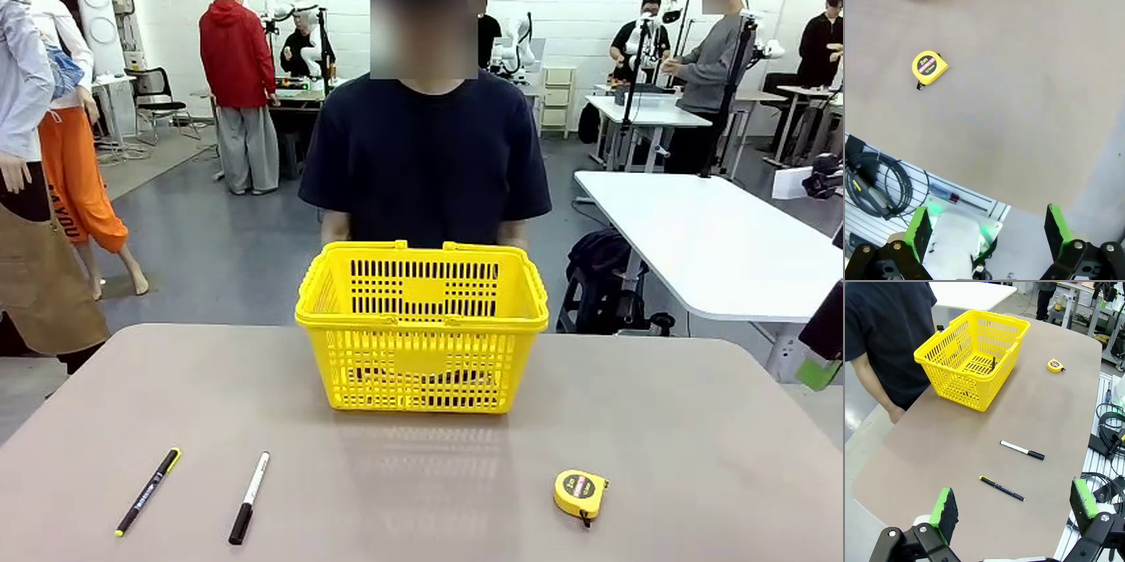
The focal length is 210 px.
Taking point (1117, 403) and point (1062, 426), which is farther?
point (1117, 403)

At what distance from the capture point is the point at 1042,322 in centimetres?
106.4

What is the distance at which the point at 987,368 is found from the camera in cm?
81.0

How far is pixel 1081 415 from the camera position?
68.1 centimetres

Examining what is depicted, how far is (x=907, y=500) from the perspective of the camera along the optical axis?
20.51 inches

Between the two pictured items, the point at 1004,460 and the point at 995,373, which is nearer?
the point at 995,373

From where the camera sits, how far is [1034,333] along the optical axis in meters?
0.986

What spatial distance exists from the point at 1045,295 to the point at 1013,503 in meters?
2.676

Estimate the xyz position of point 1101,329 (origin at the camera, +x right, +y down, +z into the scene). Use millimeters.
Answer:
(1600, -1294, 2414)

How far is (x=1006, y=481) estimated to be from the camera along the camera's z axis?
0.552m

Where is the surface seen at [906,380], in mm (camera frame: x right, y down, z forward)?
(-317, -165, 801)

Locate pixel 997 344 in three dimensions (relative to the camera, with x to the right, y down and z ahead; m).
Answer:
(0.047, -0.306, 0.799)

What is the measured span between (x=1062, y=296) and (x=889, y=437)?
271.3cm

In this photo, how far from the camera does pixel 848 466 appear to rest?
1.532m

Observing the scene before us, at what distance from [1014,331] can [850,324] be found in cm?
58.0

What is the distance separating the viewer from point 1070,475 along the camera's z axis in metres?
0.556

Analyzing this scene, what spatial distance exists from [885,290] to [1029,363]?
0.623 metres

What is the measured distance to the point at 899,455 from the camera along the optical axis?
60.1 centimetres

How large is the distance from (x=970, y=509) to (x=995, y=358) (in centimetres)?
59.5

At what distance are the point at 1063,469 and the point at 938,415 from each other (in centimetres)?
42.4

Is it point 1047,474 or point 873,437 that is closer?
point 1047,474

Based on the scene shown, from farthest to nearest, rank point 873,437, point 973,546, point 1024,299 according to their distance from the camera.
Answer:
point 1024,299 → point 873,437 → point 973,546

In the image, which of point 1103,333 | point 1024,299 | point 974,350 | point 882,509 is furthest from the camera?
point 1024,299
